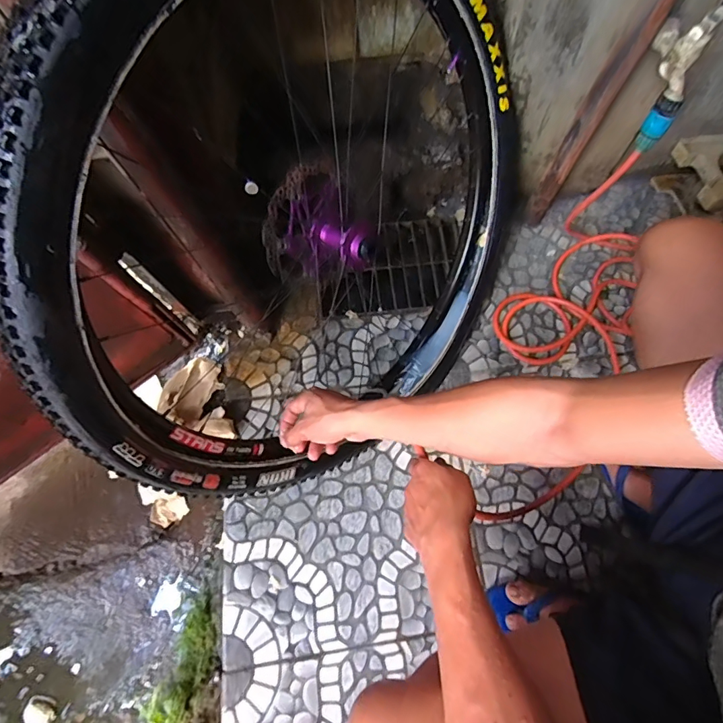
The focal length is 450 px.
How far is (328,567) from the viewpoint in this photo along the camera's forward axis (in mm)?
726

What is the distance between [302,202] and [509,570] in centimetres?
63.3

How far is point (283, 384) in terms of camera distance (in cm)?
82.9

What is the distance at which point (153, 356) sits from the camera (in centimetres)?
80.9

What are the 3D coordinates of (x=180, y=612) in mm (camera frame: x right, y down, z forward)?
(-273, 384, 740)

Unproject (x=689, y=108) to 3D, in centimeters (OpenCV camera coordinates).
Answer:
(64.0, -49.2, 79.2)

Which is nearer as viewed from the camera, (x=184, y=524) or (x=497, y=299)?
(x=184, y=524)

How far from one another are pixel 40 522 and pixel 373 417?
24.54 inches

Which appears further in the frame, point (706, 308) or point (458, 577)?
point (706, 308)

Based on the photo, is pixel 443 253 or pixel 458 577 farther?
pixel 443 253

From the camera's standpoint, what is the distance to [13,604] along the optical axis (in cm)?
75.9

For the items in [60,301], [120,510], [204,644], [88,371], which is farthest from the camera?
[120,510]

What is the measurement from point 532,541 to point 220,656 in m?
0.51

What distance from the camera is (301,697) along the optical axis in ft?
2.21

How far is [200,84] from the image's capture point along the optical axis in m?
0.51

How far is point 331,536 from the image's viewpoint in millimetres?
741

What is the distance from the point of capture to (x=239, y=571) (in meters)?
0.73

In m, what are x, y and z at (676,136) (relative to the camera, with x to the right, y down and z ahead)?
(0.665, -0.473, 0.861)

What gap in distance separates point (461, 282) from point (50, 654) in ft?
2.88

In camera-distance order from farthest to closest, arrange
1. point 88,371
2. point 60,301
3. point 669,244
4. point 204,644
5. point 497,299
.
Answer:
point 497,299, point 204,644, point 669,244, point 88,371, point 60,301

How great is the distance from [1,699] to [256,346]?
62.2cm

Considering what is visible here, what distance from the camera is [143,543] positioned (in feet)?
2.55

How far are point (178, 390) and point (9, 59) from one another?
611 mm
